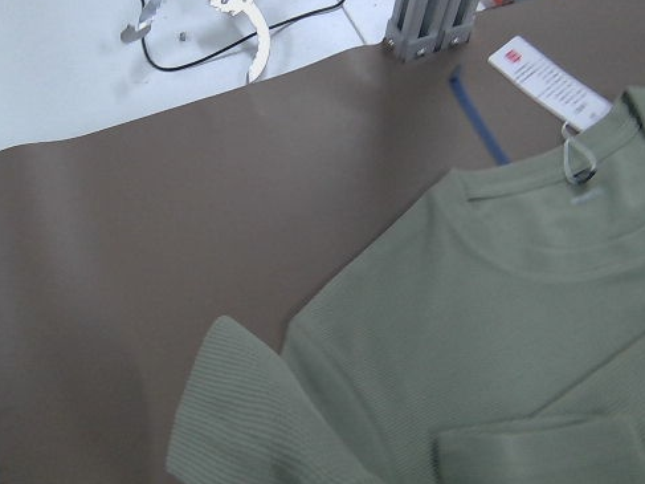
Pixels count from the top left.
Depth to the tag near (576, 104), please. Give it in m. It's 0.525 metres away.
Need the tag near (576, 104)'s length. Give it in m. It measures roughly 0.103 metres.
